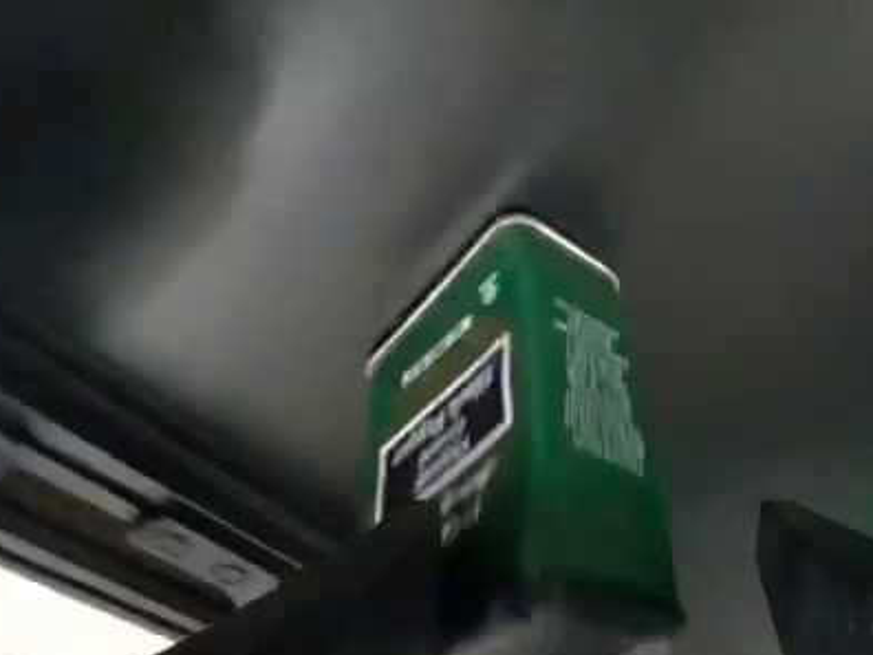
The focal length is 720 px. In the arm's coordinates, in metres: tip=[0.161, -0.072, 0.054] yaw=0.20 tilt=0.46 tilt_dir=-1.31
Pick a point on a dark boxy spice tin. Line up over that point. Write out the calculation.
Dark boxy spice tin: at (532, 442)
Where the gripper would land: (603, 528)
Error right in the image ≈ -0.010 m
Error up in the image ≈ 0.014 m
Image right, in the arm's axes = (cos(yaw), sin(yaw)) = (cos(0.20), sin(0.20)) = (0.980, 0.199)
Image up, in the arm's axes = (-sin(yaw), cos(yaw)) = (-0.199, 0.980)
Move = error right · image right + error up · image up = -0.010 · (0.980, 0.199) + 0.014 · (-0.199, 0.980) = (-0.013, 0.012) m
Goal = tip + move = (0.161, -0.072) + (-0.013, 0.012) = (0.148, -0.060) m
Length of the move = √((-0.013)² + 0.012²) = 0.018 m
Lined up before moving (within 0.02 m)? 0.018 < 0.02, so yes
